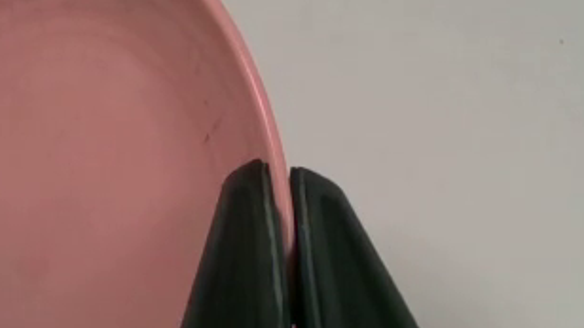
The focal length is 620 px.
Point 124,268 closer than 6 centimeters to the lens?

no

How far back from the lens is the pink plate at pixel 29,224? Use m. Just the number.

0.166

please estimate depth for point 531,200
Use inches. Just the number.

16.3

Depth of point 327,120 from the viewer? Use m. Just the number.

0.443

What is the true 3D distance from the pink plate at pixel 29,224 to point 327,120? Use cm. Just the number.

29.7

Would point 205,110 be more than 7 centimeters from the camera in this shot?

yes

